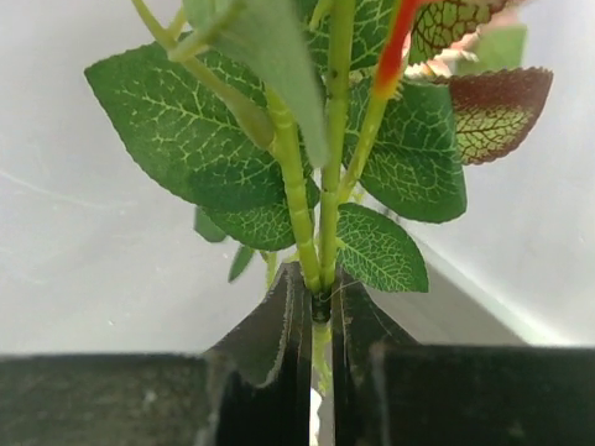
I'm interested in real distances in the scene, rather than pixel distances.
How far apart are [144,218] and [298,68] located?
350 millimetres

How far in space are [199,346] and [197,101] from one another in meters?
0.538

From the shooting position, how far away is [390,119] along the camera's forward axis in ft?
0.366

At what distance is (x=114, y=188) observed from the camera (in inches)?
14.56

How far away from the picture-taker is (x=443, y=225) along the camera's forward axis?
0.718 m

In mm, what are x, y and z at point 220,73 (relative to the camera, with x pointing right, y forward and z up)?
(-16, 102, 31)

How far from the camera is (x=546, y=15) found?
45.6 cm

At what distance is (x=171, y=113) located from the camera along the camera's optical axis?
0.108 metres

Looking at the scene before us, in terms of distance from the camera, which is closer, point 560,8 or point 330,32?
point 330,32

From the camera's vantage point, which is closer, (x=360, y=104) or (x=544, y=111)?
(x=360, y=104)

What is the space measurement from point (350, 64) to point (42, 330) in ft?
1.323

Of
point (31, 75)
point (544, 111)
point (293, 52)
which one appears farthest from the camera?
point (544, 111)

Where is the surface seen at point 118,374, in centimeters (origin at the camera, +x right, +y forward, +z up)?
(-1.2, 3.5, -1.1)

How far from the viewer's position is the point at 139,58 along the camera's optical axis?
0.339 ft

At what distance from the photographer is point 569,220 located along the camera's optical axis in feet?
1.802

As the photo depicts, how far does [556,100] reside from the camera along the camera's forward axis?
490mm

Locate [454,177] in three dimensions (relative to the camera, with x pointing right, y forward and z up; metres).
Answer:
(0.037, 0.113, 0.011)

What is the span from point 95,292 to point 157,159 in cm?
35.3

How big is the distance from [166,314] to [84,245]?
159mm

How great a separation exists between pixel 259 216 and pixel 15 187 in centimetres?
25.7

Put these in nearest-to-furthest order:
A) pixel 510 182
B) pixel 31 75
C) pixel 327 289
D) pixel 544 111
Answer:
pixel 327 289
pixel 31 75
pixel 544 111
pixel 510 182

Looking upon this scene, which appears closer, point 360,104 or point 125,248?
point 360,104

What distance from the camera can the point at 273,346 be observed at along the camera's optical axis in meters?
0.086
